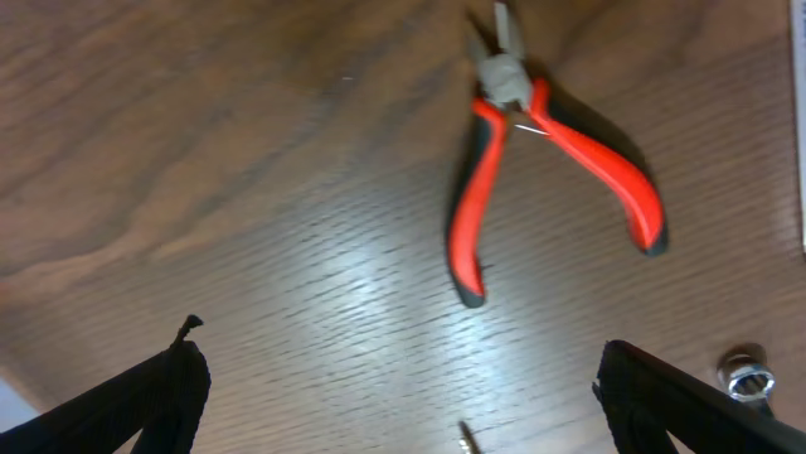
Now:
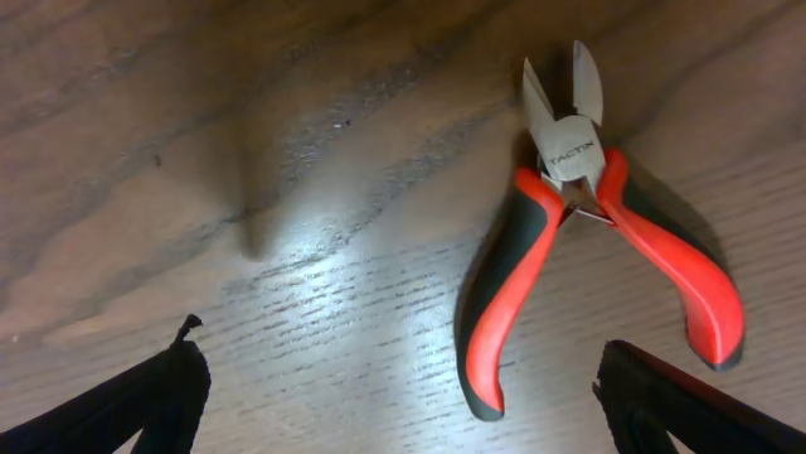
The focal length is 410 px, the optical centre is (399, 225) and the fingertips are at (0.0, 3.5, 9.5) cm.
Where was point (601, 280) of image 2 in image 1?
[552, 189]
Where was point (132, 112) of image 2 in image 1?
[213, 80]
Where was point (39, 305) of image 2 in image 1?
[147, 228]
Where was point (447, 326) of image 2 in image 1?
[438, 234]
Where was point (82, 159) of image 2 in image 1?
[182, 115]
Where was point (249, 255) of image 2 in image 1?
[291, 181]
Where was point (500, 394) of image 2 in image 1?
[479, 279]
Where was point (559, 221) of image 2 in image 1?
[505, 133]
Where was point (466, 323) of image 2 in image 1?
[449, 225]
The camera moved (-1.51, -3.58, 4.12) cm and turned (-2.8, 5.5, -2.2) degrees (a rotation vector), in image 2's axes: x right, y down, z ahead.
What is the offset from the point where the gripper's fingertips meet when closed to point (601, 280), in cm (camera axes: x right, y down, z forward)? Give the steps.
Same point in image 1: (552, 189)
Lens distortion: small
With the camera's turn undone = (552, 189) rotated by (2.8, -5.5, 2.2) degrees = (511, 175)
Disparity in y = 175 - 280 = -105 px
Pixels from centre = 175 - 225 = -50 px
Depth = (focal length · move down - pixels from centre · move ahead) / disparity = (410 · (-3.58) - (-50) · 4.12) / (-105) = (-1467.8 - (-206)) / (-105) = -1261.8 / (-105) = 12.0 cm
Right of the camera = (x - centre x) · depth / focal length = (601 - 399) · 12.0 / 410 = 5.9 cm
Down from the camera = (y - centre y) · depth / focal length = (280 - 225) · 12.0 / 410 = 1.6 cm
From the fingertips = (right, down, depth) - fingertips = (5.9, 1.6, 12.0) - (0.0, 3.5, 9.5) = (5.9, -1.9, 2.5) cm
Between the fingers? no
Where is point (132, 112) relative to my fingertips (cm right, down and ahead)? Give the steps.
Same point in image 1: (213, 80)
Lens distortion: small
With the camera's turn undone = (213, 80) rotated by (2.8, -5.5, 2.2) degrees = (166, 41)
Disparity in y = 41 - 112 = -71 px
Pixels from centre = 41 - 225 = -184 px
Depth = (focal length · move down - pixels from centre · move ahead) / disparity = (410 · (-3.58) - (-184) · 4.12) / (-71) = (-1467.8 - (-758.08)) / (-71) = -709.72 / (-71) = 10.0 cm
Right of the camera = (x - centre x) · depth / focal length = (132 - 399) · 10.0 / 410 = -6.5 cm
Down from the camera = (y - centre y) · depth / focal length = (112 - 225) · 10.0 / 410 = -2.8 cm
From the fingertips = (right, down, depth) - fingertips = (-6.5, -2.8, 10.0) - (0.0, 3.5, 9.5) = (-6.5, -6.3, 0.5) cm
Between the fingers? no
